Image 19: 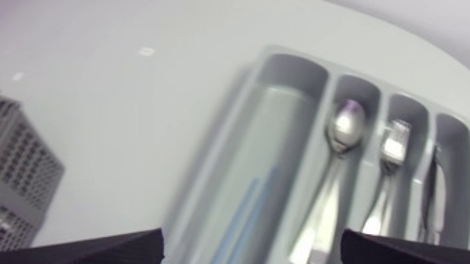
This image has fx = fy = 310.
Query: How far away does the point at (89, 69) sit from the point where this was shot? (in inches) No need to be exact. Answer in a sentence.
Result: Along the camera's viewing axis, the point at (89, 69) is 17 inches out.
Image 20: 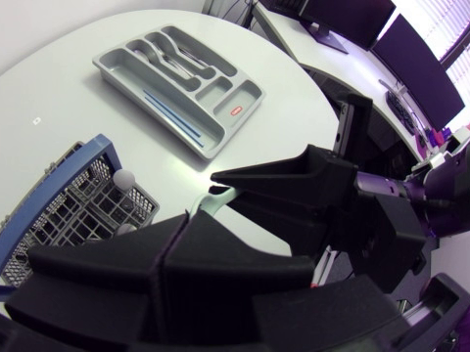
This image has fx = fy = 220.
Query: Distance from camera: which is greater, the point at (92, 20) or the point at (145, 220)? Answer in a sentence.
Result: Comparing the point at (92, 20) with the point at (145, 220), the object at greater depth is the point at (92, 20).
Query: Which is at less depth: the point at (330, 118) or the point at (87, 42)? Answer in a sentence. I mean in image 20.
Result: In the comparison between the point at (330, 118) and the point at (87, 42), the closer to the camera is the point at (87, 42).
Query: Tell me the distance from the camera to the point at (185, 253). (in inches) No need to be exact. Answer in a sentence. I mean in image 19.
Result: The z-distance from the camera to the point at (185, 253) is 10 inches.
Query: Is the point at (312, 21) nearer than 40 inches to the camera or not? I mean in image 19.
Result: yes
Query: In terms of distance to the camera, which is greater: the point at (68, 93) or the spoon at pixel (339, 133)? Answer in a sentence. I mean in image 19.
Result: Between the point at (68, 93) and the spoon at pixel (339, 133), the greater distance from the camera belongs to the point at (68, 93).
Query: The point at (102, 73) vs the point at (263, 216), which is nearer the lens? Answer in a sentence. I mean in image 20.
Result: Between the point at (102, 73) and the point at (263, 216), the one that comes first in depth is the point at (263, 216).
